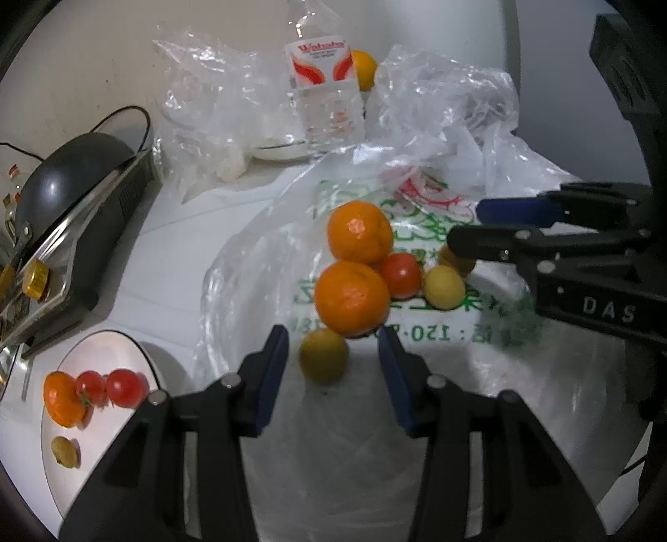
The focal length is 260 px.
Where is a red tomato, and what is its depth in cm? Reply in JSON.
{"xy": [399, 269], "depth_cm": 13.9}
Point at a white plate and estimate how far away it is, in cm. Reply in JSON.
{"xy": [124, 350], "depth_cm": 12.2}
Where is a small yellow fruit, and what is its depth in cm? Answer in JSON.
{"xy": [443, 288], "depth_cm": 13.0}
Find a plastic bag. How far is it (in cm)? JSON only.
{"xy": [334, 469], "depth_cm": 9.1}
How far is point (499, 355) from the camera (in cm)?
11.4
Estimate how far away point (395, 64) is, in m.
0.165
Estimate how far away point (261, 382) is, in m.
0.079
